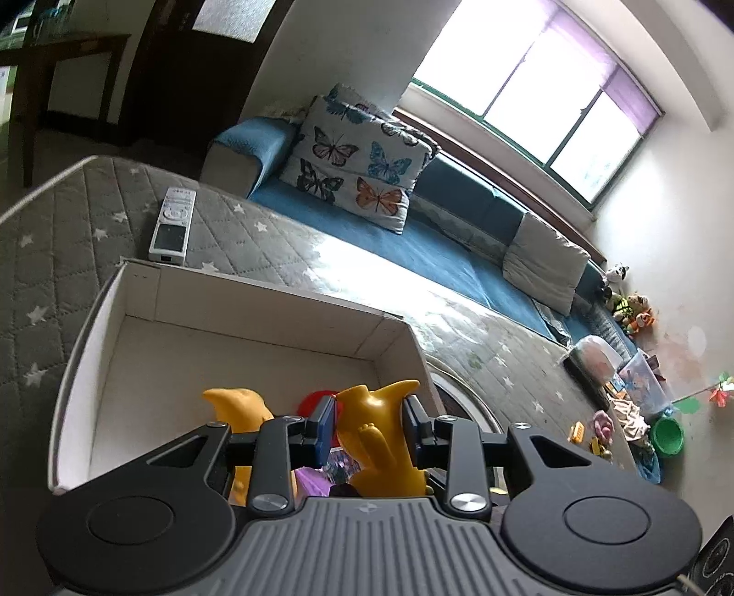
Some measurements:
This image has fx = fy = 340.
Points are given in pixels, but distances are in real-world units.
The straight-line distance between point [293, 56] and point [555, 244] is 1.9 meters.
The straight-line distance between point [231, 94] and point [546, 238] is 2.1 meters.
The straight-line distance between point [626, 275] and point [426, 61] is 2.1 meters.
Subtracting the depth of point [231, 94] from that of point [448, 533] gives -1.6 meters.
